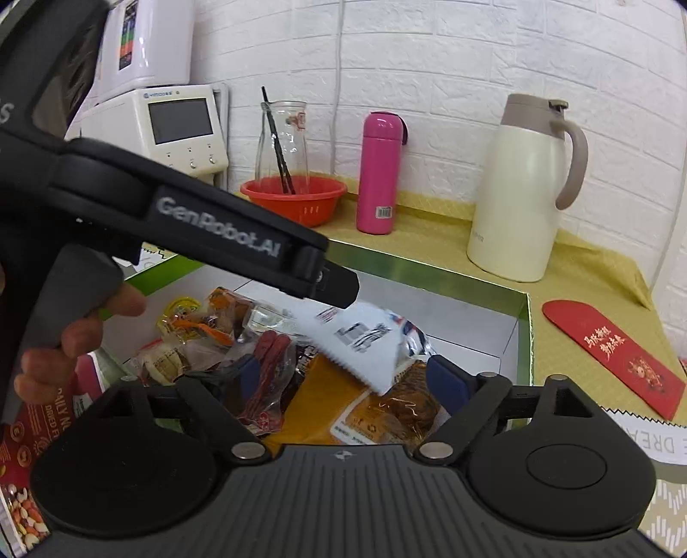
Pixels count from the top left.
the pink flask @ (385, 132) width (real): 0.06 meters
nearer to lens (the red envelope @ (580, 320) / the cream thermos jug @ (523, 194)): the red envelope
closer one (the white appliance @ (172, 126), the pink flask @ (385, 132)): the pink flask
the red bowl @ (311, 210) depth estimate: 0.49 meters
